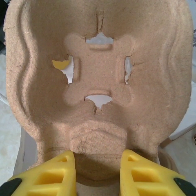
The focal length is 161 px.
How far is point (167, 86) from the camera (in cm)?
8.8
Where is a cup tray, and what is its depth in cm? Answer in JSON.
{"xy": [97, 53], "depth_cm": 12.8}
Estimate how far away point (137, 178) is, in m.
0.07
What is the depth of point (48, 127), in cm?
9.3
